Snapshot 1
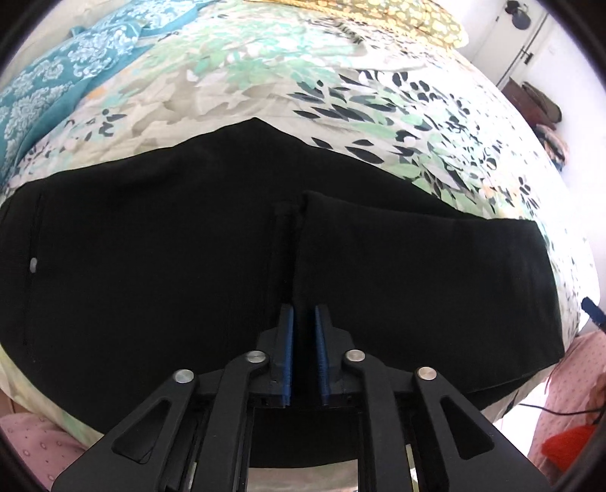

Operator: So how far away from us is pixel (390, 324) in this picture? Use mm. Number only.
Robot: 136
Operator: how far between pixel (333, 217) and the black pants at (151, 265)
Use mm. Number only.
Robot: 125
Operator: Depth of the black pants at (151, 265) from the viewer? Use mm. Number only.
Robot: 127
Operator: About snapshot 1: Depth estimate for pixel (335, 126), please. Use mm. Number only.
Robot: 237
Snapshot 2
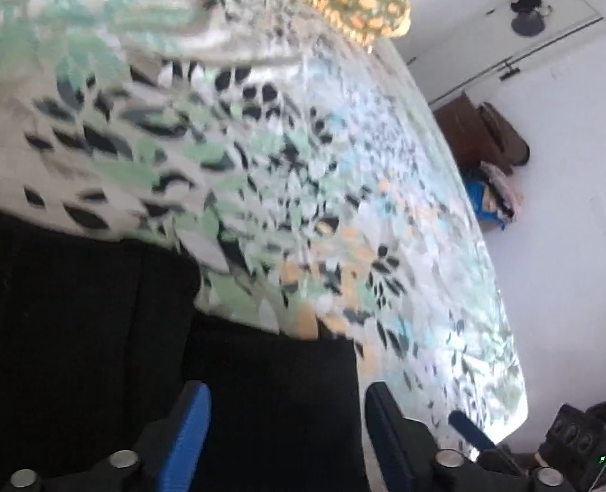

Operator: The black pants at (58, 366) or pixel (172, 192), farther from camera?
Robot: pixel (172, 192)
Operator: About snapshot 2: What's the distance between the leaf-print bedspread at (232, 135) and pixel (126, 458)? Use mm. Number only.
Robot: 382
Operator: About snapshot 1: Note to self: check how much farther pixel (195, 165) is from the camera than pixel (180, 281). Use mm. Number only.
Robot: 27
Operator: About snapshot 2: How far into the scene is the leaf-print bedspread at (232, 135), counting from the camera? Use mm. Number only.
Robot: 400
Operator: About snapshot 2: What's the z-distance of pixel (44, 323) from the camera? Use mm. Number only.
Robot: 168
